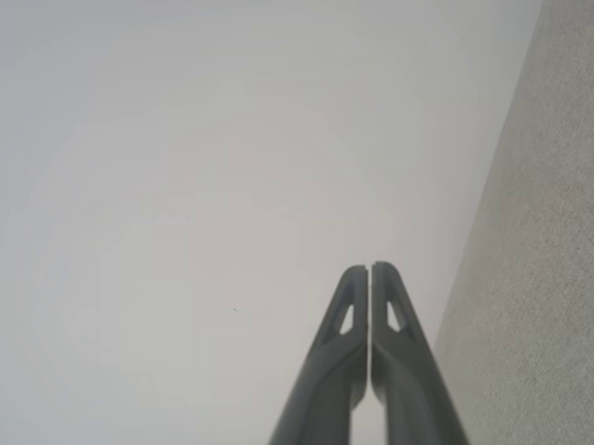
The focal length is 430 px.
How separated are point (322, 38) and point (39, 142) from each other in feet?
1.29

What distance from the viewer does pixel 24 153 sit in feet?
2.02

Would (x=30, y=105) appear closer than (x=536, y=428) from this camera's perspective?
No

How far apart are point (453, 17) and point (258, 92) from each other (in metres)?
0.27

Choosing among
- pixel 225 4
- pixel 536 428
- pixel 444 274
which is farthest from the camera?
pixel 444 274

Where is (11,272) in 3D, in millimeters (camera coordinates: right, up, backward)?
(-415, -72, -696)

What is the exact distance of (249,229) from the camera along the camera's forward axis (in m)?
0.65

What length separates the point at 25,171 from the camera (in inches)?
24.70

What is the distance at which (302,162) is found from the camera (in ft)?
1.96

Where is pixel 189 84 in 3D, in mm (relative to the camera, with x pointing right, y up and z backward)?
(-132, 173, -555)

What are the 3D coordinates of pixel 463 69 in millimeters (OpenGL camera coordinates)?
(222, 205, -544)

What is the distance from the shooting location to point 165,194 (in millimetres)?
628

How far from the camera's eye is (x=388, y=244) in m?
0.67

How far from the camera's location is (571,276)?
9.02 inches

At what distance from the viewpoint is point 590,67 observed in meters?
0.23

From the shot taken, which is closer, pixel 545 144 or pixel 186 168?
pixel 545 144

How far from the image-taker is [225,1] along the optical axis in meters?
0.51

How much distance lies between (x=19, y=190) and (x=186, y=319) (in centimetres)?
30.0

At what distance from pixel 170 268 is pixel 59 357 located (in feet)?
0.87

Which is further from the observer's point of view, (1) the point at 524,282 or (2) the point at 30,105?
(2) the point at 30,105

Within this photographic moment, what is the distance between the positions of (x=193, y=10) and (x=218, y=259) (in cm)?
34.2

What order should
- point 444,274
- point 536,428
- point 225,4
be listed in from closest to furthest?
1. point 536,428
2. point 225,4
3. point 444,274

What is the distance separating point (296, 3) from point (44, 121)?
0.35 m
